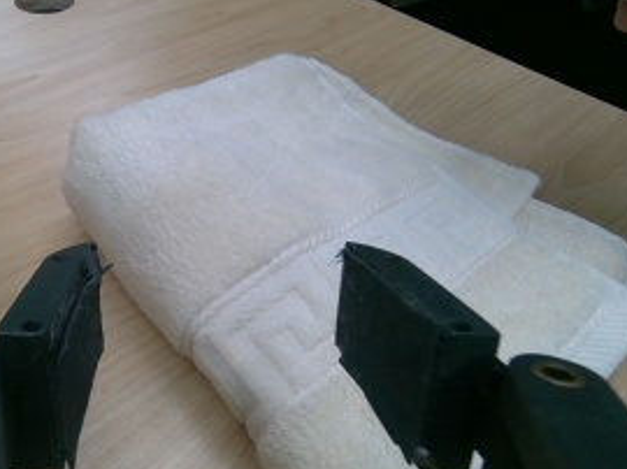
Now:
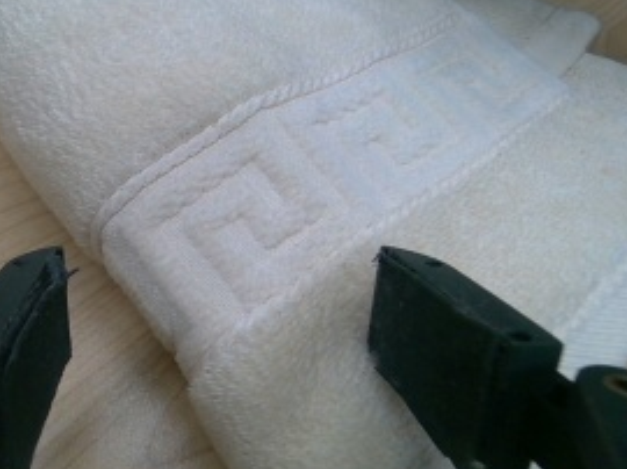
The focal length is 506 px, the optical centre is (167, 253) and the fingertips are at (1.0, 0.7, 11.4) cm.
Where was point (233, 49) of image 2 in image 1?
[278, 212]
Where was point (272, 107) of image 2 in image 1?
[306, 252]
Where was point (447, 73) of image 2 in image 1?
[427, 219]
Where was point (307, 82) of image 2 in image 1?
[329, 232]
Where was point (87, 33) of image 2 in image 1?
[180, 201]
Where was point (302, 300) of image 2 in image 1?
[332, 385]
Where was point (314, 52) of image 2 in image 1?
[333, 208]
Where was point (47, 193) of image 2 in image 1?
[150, 308]
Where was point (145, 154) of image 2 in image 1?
[223, 285]
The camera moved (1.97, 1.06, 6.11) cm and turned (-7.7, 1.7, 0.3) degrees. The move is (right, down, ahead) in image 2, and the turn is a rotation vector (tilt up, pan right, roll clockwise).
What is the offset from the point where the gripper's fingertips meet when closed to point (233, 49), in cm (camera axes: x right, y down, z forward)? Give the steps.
Match in image 1: (278, 212)
Lens distortion: small
With the camera's turn undone = (278, 212) rotated by (7.7, -1.7, -0.3) degrees = (264, 142)
Parallax in y = 142 - 49 = 93 px
Pixels from centre = 142 - 253 = -111 px
Depth = (focal length * move down - pixels from centre * move ahead) / parallax = (506 * 1.06 - (-111) * 6.11) / 93 = (536.36 - (-678.21)) / 93 = 1214.57 / 93 = 13.1 cm
Right of the camera = (x - centre x) * depth / focal length = (233 - 167) * 13.1 / 506 = 1.7 cm
Down from the camera = (y - centre y) * depth / focal length = (49 - 253) * 13.1 / 506 = -5.3 cm
From the fingertips = (right, down, depth) - fingertips = (1.7, -5.3, 13.1) - (1.0, 0.7, 11.4) = (0.7, -6.0, 1.7) cm
Would closing now pinch that exact spot? no
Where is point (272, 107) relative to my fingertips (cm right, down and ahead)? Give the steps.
Match in image 1: (306, 252)
Lens distortion: small
With the camera's turn undone = (306, 252) rotated by (7.7, -1.7, -0.3) degrees = (291, 183)
Parallax in y = 183 - 107 = 76 px
Pixels from centre = 183 - 253 = -70 px
Depth = (focal length * move down - pixels from centre * move ahead) / parallax = (506 * 1.06 - (-70) * 6.11) / 76 = (536.36 - (-427.7)) / 76 = 964.06 / 76 = 12.7 cm
Right of the camera = (x - centre x) * depth / focal length = (272 - 167) * 12.7 / 506 = 2.6 cm
Down from the camera = (y - centre y) * depth / focal length = (107 - 253) * 12.7 / 506 = -3.7 cm
From the fingertips = (right, down, depth) - fingertips = (2.6, -3.7, 12.7) - (1.0, 0.7, 11.4) = (1.6, -4.4, 1.3) cm
Would closing now pinch that exact spot? no
